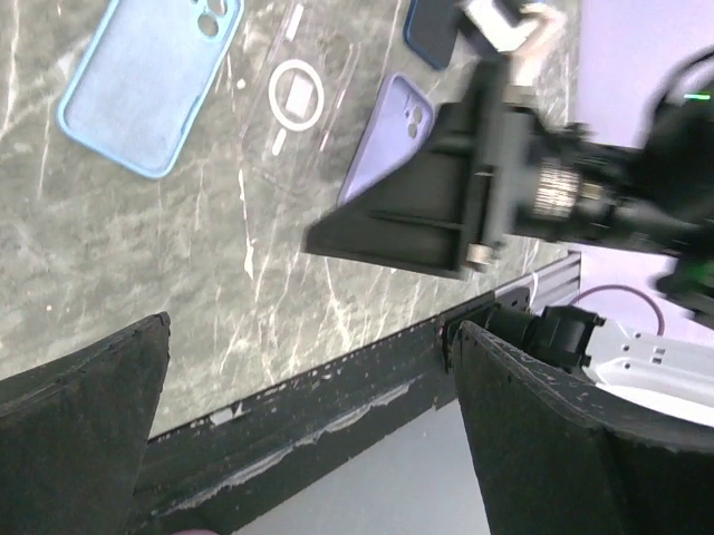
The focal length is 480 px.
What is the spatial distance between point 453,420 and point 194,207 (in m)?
0.456

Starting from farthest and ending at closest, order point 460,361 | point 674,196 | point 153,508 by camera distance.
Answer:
point 153,508 → point 674,196 → point 460,361

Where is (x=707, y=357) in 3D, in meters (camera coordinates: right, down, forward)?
(0.329, 0.084, 0.467)

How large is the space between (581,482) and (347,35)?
0.428 meters

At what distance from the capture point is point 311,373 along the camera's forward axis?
45.8cm

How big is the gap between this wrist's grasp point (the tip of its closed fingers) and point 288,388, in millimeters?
310

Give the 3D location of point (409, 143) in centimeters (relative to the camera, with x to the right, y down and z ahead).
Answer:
(5.4, -12.8, 50.1)

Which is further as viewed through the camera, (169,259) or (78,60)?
(169,259)

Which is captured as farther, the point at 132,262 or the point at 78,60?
the point at 132,262

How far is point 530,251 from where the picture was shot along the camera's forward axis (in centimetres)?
72.4

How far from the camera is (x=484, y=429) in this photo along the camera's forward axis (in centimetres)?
11.9

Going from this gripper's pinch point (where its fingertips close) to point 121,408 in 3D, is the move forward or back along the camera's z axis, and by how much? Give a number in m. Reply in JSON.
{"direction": "back", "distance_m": 0.037}

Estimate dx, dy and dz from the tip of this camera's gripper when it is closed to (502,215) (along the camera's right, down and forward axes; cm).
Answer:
(8.2, -4.2, 8.0)

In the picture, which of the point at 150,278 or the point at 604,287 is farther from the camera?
the point at 604,287

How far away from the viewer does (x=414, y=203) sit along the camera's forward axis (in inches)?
9.08

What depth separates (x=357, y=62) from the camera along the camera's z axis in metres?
0.440

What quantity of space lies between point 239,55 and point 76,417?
32.9cm

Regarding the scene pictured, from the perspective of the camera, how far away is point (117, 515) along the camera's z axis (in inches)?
4.33

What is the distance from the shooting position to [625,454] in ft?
0.209

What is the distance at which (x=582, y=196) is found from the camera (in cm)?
24.8

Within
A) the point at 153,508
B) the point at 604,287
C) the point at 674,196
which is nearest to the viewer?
the point at 674,196

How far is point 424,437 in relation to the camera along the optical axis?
23.69 inches

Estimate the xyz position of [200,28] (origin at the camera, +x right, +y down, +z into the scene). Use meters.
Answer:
(-0.111, -0.169, 0.334)

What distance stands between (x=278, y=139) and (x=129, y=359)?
1.001 feet

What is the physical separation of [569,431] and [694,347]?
497mm

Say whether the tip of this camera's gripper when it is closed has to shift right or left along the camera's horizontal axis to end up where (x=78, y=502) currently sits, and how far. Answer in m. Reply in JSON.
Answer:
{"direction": "left", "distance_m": 0.041}

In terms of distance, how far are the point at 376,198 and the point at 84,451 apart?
168 millimetres
